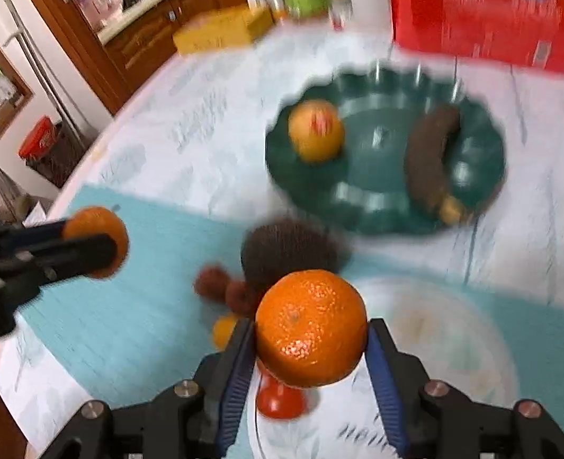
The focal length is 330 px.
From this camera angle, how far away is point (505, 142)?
278 mm

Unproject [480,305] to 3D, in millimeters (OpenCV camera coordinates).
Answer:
(152, 58, 211)

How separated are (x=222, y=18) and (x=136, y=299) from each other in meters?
0.529

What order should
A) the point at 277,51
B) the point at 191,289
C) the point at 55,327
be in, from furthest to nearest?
the point at 277,51 > the point at 55,327 > the point at 191,289

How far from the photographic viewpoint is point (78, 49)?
90.0 centimetres

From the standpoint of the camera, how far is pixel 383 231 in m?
0.241

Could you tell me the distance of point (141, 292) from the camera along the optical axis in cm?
30.5

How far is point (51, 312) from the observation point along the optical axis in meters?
0.333

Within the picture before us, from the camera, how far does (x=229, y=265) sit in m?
0.292

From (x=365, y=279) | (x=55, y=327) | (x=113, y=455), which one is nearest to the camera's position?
(x=113, y=455)

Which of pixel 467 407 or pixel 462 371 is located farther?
pixel 462 371

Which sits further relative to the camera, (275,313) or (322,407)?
(322,407)

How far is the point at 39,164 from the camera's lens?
1.051 m

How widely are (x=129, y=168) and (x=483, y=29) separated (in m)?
0.515

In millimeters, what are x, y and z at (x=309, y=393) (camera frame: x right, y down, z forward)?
(19, 120, 217)

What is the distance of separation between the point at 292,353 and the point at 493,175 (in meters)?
0.246

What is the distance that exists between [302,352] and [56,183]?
59.78 inches

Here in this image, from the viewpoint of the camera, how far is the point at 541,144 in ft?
0.864

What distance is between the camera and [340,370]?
9.9cm

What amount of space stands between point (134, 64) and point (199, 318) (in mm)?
1357

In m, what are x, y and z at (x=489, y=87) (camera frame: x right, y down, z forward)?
(0.261, -0.188, 0.325)

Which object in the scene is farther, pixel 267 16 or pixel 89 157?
pixel 267 16

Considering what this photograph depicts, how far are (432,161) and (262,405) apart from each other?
0.233 meters
